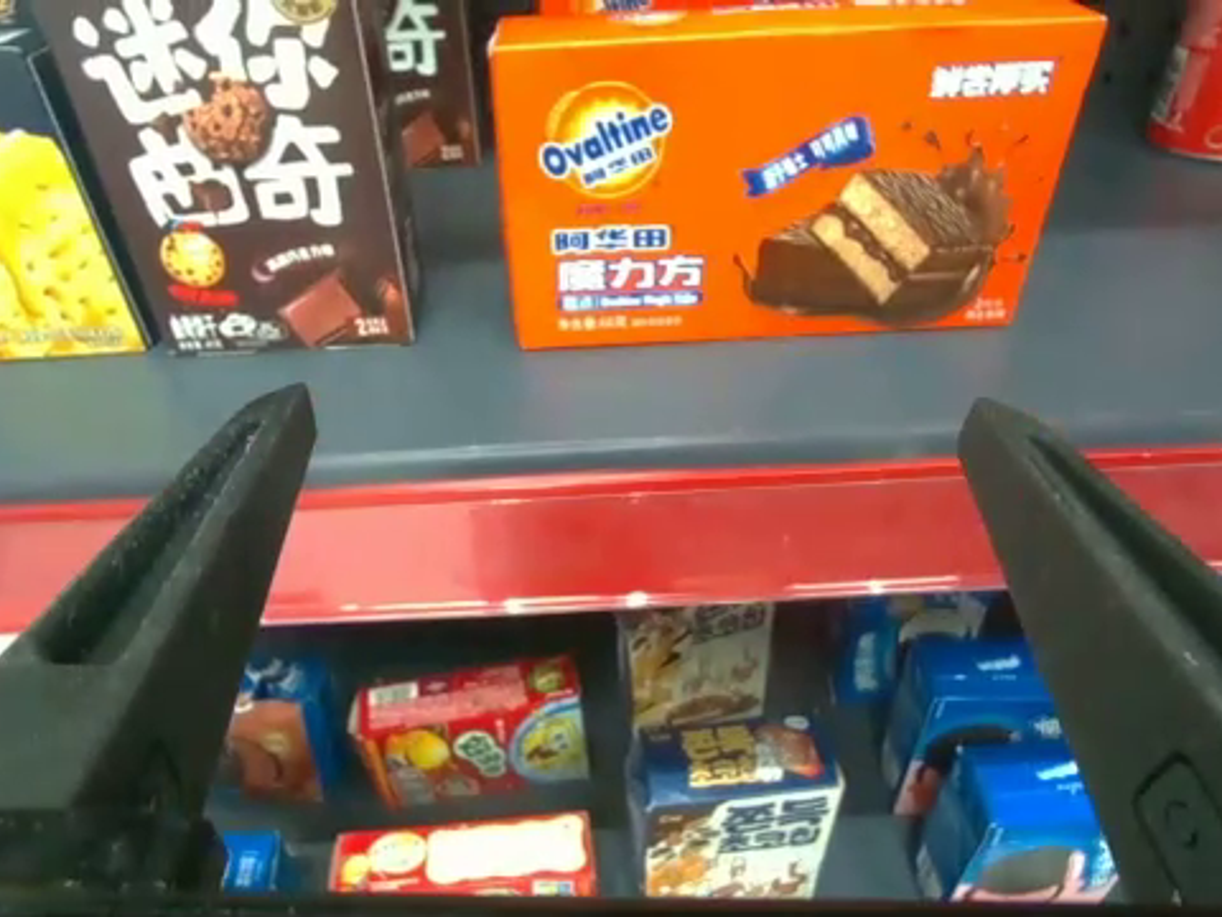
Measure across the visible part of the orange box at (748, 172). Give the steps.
Physical span ~ 15.7 cm
Edges: (503, 184), (1059, 158)
Span in the image = sqrt((1059 - 503)**2 + (184 - 158)**2) = 557 px
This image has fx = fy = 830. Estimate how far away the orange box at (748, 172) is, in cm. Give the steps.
Depth = focal length * physical span / span in the image = 830 * 15.7 / 557 = 23.4 cm
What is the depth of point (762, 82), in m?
0.22
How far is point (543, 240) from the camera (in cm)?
24.9
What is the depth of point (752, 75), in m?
0.22
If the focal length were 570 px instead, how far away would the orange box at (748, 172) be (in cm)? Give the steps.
Depth = focal length * physical span / span in the image = 570 * 15.7 / 557 = 16.1 cm
